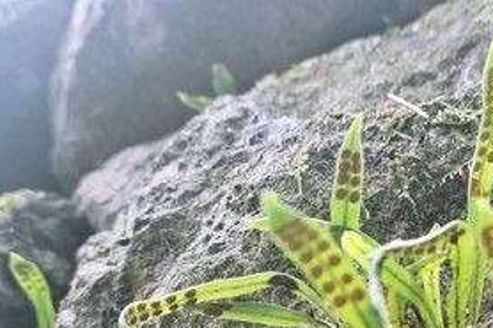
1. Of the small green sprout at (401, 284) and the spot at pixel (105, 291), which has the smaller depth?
The small green sprout at (401, 284)
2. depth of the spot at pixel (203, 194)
About 43.7 centimetres
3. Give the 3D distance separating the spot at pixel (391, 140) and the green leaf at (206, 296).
About 10.6 centimetres
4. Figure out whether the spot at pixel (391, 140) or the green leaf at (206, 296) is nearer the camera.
The green leaf at (206, 296)
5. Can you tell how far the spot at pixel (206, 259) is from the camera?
About 40.3 centimetres
